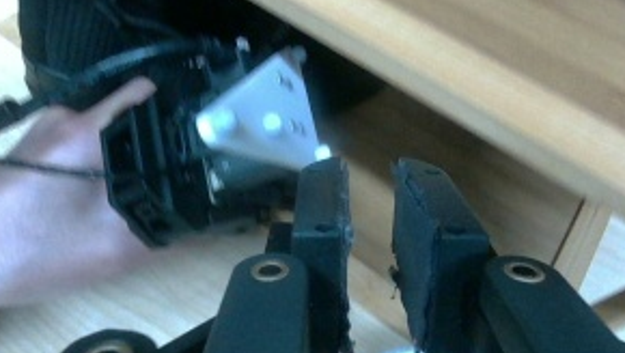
### In this picture, how far from the camera is the point at [511, 59]?
1: 6.0 centimeters 2: 22.9 centimeters 3: 9.4 centimeters 4: 14.7 centimeters
4: 14.7 centimeters

### the depth at the point at [429, 50]?
1: 14.3 centimeters 2: 22.3 centimeters
1: 14.3 centimeters

### Range to the point at [572, 119]?
1: 36.3 centimeters 2: 13.2 centimeters 3: 21.9 centimeters
2: 13.2 centimeters

### Which is nearer to the camera, would you say: the point at [205, 250] or the point at [59, 242]?
1: the point at [205, 250] 2: the point at [59, 242]
2: the point at [59, 242]

### Looking from the camera, how much further away is the point at [442, 151] than the point at [386, 29]?
1: 33.2 centimeters 2: 20.6 centimeters 3: 12.7 centimeters
2: 20.6 centimeters

### What's the straight distance from the point at [511, 59] over to the point at [572, 119]?
1: 4.9 centimeters 2: 8.6 centimeters 3: 2.8 centimeters
3: 2.8 centimeters

